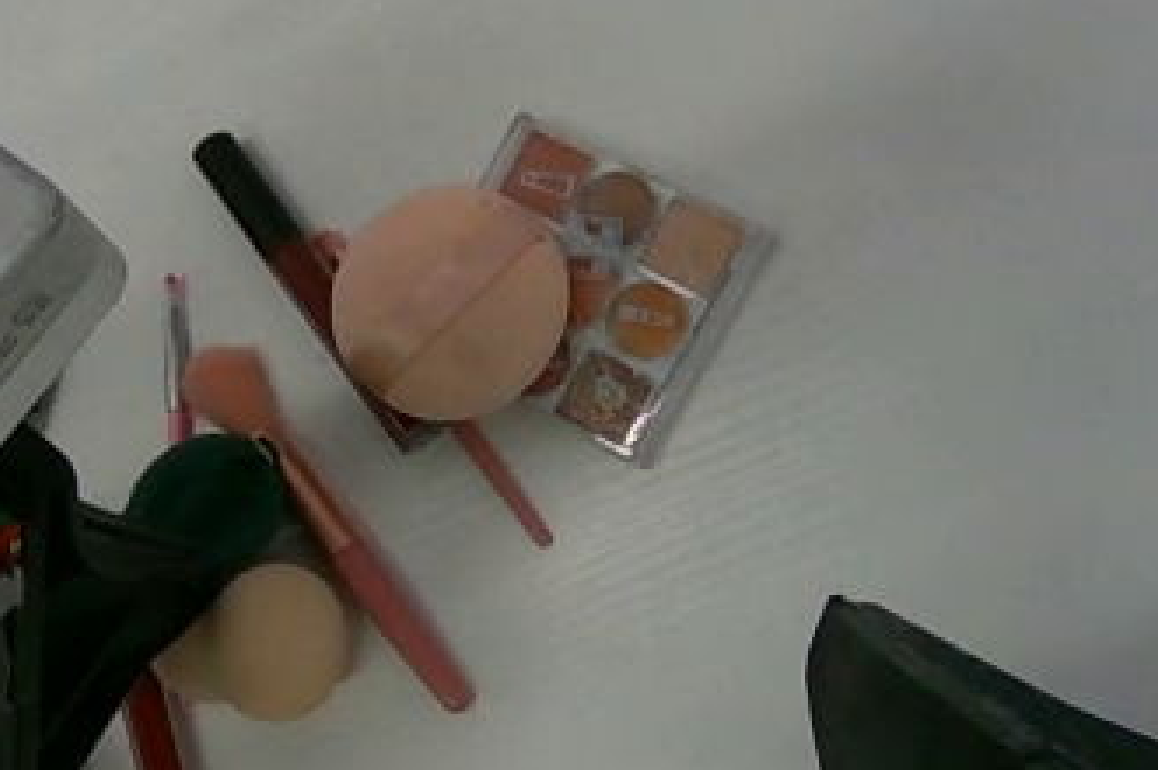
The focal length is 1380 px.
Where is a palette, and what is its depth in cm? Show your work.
Location: (662, 264)
Endpoints: (534, 398), (647, 172)
Size in pixels = √((647 - 534)² + (398 - 172)²) = 253 px
True size ≈ 6.2 cm
Distance from the camera = focal length · true size / size in pixels = 1380 · 6.2 / 253 = 33.8 cm
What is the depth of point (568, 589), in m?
0.341
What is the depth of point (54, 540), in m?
0.250
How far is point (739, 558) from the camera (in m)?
0.327
